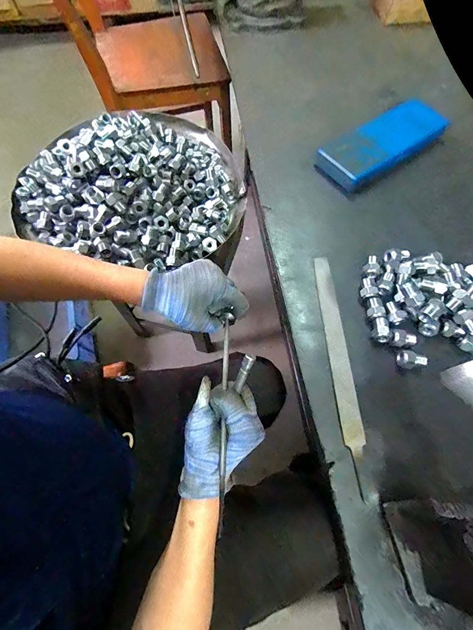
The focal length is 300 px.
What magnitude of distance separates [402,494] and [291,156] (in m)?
0.514

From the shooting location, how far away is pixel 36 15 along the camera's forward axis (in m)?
1.671

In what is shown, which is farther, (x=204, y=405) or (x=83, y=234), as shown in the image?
(x=83, y=234)

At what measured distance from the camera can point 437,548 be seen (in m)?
0.288

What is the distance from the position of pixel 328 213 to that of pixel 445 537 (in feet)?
1.381

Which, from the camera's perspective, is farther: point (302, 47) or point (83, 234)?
point (302, 47)

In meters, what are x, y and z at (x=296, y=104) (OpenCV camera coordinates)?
(0.115, -0.402, 0.574)

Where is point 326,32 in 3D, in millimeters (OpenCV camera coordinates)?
(208, -652, 693)

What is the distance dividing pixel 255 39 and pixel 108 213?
0.598 metres

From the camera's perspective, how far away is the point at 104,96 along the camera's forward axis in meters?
0.785

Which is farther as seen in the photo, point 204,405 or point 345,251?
point 345,251

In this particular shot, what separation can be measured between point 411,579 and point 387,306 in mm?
286

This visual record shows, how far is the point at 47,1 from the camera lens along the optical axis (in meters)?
1.635

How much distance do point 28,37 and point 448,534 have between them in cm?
290.3

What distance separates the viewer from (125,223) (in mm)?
451

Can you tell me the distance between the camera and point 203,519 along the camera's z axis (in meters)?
0.300

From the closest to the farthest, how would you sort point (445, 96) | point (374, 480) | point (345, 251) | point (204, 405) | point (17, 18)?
point (204, 405), point (374, 480), point (345, 251), point (445, 96), point (17, 18)

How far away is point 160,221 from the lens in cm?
46.4

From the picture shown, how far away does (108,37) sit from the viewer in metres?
0.923

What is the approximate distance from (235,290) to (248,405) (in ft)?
0.432

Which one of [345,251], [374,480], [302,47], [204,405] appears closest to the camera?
[204,405]

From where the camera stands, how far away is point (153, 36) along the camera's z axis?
85.9cm

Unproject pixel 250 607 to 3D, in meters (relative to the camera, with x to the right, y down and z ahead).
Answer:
(0.016, 0.327, 0.335)
